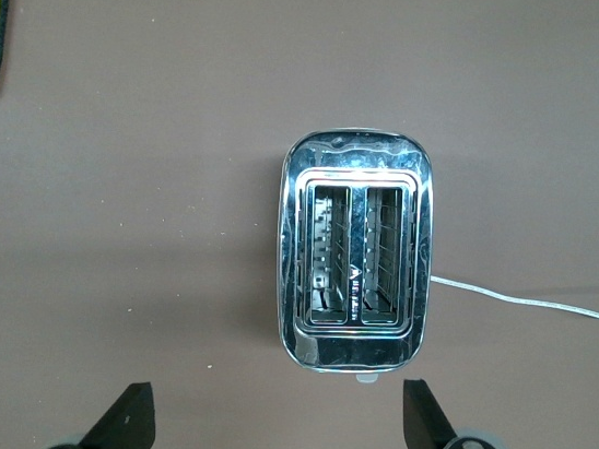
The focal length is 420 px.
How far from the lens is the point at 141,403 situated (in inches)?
5.54

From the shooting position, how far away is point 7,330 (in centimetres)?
60.6

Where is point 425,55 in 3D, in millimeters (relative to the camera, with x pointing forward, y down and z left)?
(590, -236, -176)

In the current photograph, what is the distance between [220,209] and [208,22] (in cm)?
25.7

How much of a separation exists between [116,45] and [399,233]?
46.5 cm

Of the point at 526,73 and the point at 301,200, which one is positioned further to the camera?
the point at 526,73

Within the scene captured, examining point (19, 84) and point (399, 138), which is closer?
point (399, 138)

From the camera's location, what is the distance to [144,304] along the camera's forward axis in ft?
1.987

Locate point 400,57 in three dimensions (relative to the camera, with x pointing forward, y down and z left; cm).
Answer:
(59.0, -23.3, -14.1)

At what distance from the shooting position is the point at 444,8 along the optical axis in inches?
23.09

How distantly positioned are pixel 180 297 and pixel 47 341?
0.669 ft

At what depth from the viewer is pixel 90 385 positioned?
0.612 metres

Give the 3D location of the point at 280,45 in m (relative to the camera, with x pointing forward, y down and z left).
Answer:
(0.589, -0.248, 0.026)

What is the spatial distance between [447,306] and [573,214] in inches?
8.86

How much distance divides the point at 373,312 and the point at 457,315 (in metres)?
0.216

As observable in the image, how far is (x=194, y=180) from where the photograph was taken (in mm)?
598

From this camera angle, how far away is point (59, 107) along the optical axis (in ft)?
1.942

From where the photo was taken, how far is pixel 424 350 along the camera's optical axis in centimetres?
61.2

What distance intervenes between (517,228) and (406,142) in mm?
291

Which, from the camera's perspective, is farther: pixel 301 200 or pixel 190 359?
pixel 190 359

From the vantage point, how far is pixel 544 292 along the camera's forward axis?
0.608 metres
